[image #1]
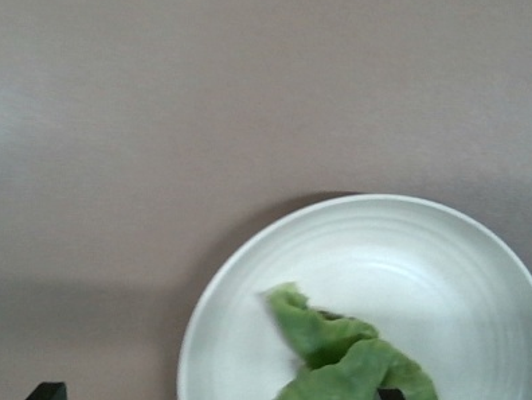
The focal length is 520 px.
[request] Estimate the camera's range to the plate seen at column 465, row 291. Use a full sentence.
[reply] In camera coordinates, the plate seen at column 465, row 291 has a depth of 0.28 m.
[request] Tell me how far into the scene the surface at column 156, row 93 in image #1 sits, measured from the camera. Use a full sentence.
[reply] Measured from the camera, the surface at column 156, row 93 in image #1 is 0.27 m away.
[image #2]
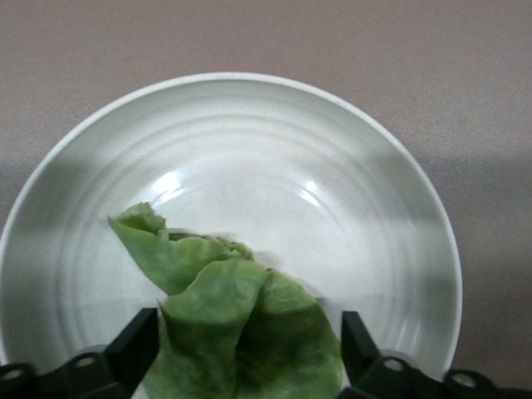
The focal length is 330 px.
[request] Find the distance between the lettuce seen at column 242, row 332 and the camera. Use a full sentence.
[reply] The z-distance from the camera to the lettuce seen at column 242, row 332 is 0.15 m.
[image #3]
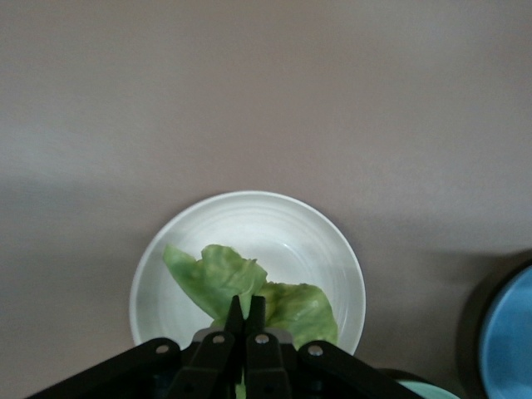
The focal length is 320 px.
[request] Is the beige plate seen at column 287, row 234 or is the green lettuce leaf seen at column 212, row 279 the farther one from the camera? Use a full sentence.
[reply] Of the beige plate seen at column 287, row 234 and the green lettuce leaf seen at column 212, row 279, the more remote from the camera is the beige plate.
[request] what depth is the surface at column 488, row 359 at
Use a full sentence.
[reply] The photo places the surface at column 488, row 359 at a depth of 0.30 m.
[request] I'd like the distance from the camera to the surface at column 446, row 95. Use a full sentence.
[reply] The surface at column 446, row 95 sits 0.31 m from the camera.
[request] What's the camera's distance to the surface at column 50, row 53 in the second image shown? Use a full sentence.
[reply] From where the picture was taken, the surface at column 50, row 53 in the second image shown is about 0.15 m away.
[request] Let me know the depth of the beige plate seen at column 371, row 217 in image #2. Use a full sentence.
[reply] The distance between the camera and the beige plate seen at column 371, row 217 in image #2 comes out to 0.15 m.
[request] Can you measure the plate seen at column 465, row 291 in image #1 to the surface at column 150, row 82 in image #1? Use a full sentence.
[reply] The vector from the plate seen at column 465, row 291 in image #1 to the surface at column 150, row 82 in image #1 has a length of 0.20 m.
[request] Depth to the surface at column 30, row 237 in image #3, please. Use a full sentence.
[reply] The surface at column 30, row 237 in image #3 has a depth from the camera of 0.28 m.
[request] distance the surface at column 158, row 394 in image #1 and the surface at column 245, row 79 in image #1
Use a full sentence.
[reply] The estimated distance from the surface at column 245, row 79 in image #1 to the surface at column 158, row 394 in image #1 is 0.18 m.
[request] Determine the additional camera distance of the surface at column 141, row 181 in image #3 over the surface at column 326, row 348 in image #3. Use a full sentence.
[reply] With the surface at column 326, row 348 in image #3 set to zero depth, the surface at column 141, row 181 in image #3 sits at 0.17 m.
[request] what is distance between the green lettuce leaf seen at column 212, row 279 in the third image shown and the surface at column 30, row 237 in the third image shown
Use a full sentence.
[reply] distance from the green lettuce leaf seen at column 212, row 279 in the third image shown to the surface at column 30, row 237 in the third image shown is roughly 0.22 m
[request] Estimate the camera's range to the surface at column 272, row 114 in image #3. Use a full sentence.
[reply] The distance from the camera to the surface at column 272, row 114 in image #3 is 0.29 m.
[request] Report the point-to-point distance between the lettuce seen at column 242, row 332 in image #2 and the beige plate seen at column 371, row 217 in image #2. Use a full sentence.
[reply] The distance of the lettuce seen at column 242, row 332 in image #2 from the beige plate seen at column 371, row 217 in image #2 is about 0.08 m.
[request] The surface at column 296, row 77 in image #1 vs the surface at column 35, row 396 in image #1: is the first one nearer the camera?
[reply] No.
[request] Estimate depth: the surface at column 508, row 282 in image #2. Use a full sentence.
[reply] Measured from the camera, the surface at column 508, row 282 in image #2 is 0.17 m away.
